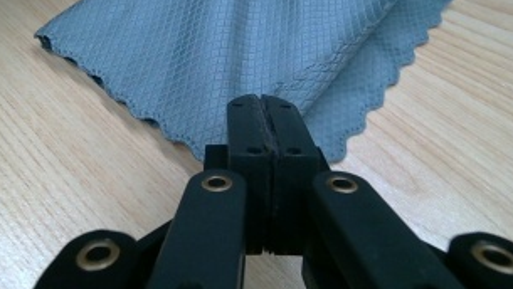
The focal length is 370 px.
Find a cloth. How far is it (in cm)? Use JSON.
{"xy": [281, 4], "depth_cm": 15.6}
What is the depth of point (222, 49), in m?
0.131
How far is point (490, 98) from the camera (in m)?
0.136
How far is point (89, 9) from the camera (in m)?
0.144
